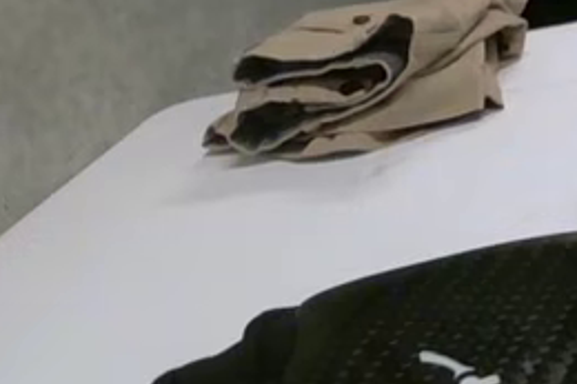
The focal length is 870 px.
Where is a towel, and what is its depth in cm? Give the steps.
Pixel: (362, 76)
Edges: (214, 122), (524, 23)
Size in the image = sqrt((524 - 214)**2 + (122 - 23)**2) = 325 px
Physical size ~ 26.9 cm
Distance = focal length * physical size / size in the image = 870 * 26.9 / 325 = 72.0 cm
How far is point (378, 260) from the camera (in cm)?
50.0
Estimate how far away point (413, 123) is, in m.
0.636
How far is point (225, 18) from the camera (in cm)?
114.3
